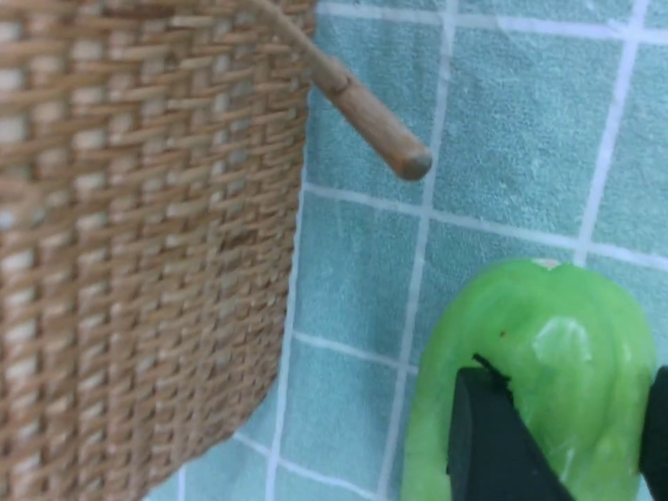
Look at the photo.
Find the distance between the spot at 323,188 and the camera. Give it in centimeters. 18.5 cm or so.
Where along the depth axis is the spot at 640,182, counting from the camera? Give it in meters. 0.146 m, roughly.
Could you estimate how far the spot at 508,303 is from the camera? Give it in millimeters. Somewhere near 121 mm.
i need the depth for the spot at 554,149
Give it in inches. Somewhere near 6.0 in.
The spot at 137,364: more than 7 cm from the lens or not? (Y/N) Y
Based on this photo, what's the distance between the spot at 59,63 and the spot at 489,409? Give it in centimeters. roughly 8.7 cm
